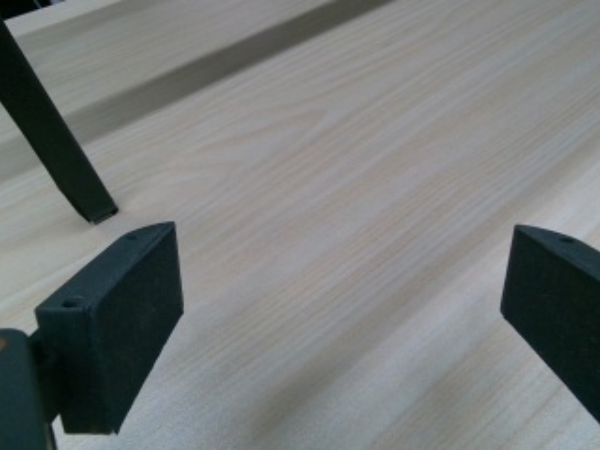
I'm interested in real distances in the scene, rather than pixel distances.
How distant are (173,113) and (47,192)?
8.7 cm

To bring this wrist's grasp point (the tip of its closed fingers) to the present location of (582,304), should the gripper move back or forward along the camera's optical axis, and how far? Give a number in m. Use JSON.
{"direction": "back", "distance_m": 0.039}

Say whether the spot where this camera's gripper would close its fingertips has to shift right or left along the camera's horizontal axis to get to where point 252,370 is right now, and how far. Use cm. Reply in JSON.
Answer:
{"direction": "left", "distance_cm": 2.9}

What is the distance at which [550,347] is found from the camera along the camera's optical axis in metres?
0.083

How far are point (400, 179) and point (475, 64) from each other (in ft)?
0.392

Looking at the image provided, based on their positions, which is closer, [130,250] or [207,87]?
[130,250]

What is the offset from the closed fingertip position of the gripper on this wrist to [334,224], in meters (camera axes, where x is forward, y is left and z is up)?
(0.075, -0.005, 0.008)

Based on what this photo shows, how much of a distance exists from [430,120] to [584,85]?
9.9 cm

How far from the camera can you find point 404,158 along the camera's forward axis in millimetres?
212

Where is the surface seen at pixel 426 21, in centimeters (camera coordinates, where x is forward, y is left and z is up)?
(30.7, -9.7, 15.5)

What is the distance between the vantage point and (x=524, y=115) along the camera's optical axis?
226 millimetres

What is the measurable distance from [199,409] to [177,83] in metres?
0.222

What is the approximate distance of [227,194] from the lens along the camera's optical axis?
20.8 cm

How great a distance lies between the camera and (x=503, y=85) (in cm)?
24.5

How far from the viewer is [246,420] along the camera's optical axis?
137 mm

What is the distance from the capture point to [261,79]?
0.277 m

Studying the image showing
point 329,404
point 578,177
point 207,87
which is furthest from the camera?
point 207,87

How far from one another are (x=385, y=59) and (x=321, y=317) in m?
0.199

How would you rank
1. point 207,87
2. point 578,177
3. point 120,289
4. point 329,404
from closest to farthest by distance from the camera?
point 120,289 < point 329,404 < point 578,177 < point 207,87

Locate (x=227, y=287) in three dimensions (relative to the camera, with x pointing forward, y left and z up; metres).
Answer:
(0.173, 0.030, -0.027)

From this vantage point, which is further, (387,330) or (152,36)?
(152,36)

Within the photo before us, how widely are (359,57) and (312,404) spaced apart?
23.3 cm

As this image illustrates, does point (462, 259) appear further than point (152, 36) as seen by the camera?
No

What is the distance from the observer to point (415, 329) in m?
0.152

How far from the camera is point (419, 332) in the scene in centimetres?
15.1

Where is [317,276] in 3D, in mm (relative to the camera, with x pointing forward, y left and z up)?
(172, -8, -22)

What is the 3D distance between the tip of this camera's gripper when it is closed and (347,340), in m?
0.053
